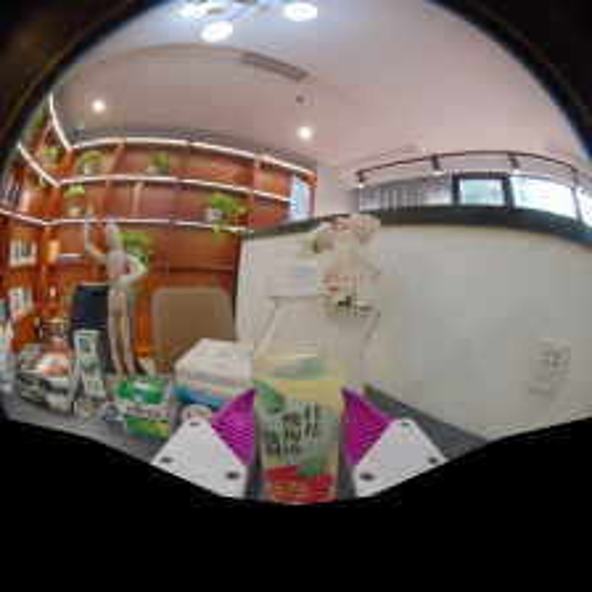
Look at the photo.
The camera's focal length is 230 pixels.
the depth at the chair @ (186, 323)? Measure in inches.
Roughly 36.0 in.
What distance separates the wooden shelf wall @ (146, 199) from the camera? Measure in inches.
Roughly 70.5 in.
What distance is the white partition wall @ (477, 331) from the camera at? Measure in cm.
Roughly 31.4 cm.
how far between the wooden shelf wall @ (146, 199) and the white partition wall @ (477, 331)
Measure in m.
Roughly 2.561 m.
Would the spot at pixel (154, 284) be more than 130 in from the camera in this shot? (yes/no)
No.
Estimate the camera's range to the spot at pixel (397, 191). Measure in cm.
Roughly 241.2 cm.
